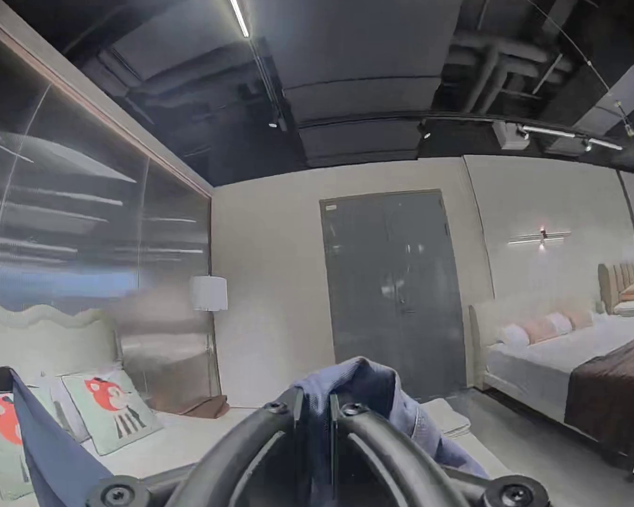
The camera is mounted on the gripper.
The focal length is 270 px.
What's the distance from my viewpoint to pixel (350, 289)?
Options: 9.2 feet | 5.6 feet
9.2 feet
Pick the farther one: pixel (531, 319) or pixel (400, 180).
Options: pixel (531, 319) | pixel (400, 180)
pixel (400, 180)
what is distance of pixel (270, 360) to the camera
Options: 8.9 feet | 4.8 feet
8.9 feet
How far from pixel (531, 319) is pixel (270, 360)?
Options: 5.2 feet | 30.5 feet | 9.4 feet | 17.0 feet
9.4 feet
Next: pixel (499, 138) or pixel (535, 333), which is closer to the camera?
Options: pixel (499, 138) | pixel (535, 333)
pixel (535, 333)
